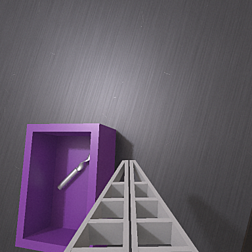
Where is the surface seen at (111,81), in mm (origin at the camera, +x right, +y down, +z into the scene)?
(-17, -52, 258)

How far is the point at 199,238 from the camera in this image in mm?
208

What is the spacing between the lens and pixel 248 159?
0.205 meters

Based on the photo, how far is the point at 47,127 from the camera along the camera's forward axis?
8.67 inches

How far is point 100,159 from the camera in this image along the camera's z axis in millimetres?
207

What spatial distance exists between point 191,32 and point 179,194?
0.170 metres

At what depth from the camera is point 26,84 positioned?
0.294 meters

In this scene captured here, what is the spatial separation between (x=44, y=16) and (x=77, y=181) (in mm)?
225

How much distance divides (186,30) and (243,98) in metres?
0.095

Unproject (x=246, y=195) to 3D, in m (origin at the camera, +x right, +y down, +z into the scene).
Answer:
(0.109, 0.063, 0.202)

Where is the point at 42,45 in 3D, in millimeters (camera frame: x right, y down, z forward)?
(-111, -107, 295)

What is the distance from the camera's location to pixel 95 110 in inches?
10.18

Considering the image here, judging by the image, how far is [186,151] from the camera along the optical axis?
22.2 cm

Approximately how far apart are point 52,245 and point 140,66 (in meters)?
0.199

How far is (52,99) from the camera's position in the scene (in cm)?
27.8

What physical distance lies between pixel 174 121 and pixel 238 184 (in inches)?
3.29

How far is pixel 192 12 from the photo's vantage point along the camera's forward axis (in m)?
0.241
